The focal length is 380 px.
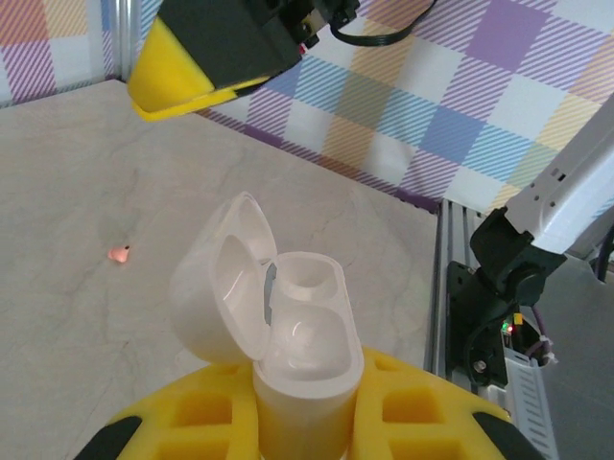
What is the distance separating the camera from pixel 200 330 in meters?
0.064

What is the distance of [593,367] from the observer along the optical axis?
1.585 feet

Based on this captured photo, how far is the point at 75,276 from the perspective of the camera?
384mm

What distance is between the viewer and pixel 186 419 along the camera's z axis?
6.7cm

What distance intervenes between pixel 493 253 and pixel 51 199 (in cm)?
52.8

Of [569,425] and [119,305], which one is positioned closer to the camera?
[119,305]

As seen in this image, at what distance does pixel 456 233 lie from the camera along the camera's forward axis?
664 millimetres

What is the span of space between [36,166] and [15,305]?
0.787 feet

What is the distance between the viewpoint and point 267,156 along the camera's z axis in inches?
27.35

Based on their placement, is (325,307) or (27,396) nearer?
(325,307)

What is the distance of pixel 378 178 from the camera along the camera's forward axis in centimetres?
78.2

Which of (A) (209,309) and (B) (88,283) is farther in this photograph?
(B) (88,283)

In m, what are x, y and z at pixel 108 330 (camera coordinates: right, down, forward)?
(-0.180, 0.092, 0.349)

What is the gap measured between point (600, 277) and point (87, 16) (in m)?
1.054

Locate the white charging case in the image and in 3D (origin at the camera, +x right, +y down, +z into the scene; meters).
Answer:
[305,335], at (0.001, 0.022, 0.078)

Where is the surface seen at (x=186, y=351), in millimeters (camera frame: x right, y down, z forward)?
(-108, 113, 354)

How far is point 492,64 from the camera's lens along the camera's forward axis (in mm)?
618

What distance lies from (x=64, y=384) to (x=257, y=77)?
29.3cm
